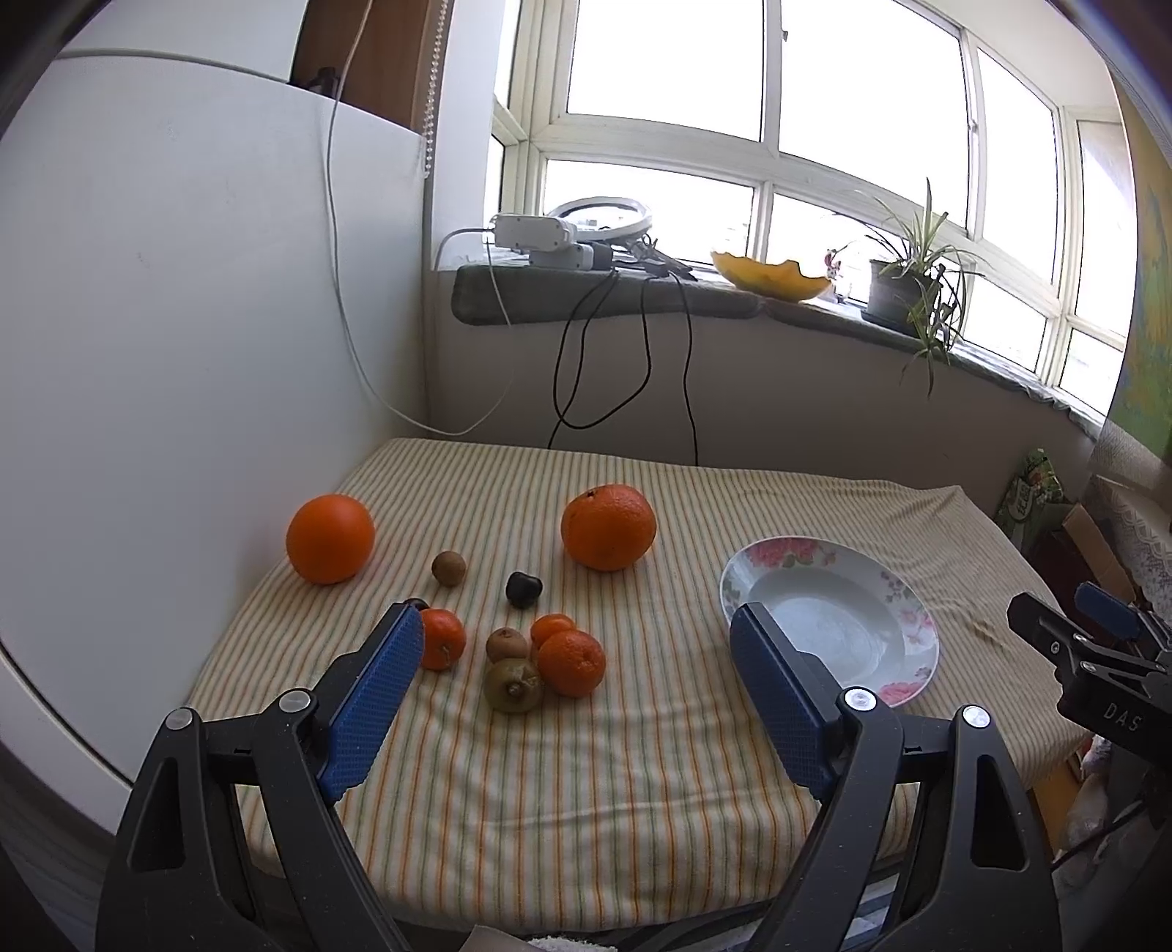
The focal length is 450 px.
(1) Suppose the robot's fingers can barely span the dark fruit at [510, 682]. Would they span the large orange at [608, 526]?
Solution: no
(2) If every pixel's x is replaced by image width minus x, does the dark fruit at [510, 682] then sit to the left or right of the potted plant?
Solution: right
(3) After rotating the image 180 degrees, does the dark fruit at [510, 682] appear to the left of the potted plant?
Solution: no
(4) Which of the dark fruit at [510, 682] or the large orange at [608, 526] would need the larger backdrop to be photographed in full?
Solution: the large orange
